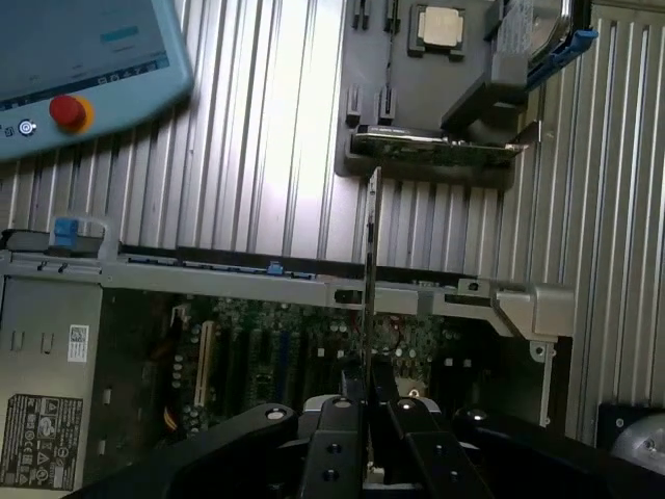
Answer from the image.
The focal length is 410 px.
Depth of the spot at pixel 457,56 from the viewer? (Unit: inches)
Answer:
17.9
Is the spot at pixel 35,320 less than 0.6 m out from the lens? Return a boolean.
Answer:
True
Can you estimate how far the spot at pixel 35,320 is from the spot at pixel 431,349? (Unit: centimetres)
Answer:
35.9
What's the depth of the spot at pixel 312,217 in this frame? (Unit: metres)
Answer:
0.456
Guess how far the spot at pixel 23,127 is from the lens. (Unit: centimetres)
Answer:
41.0
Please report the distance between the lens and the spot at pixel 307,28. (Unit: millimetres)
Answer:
463
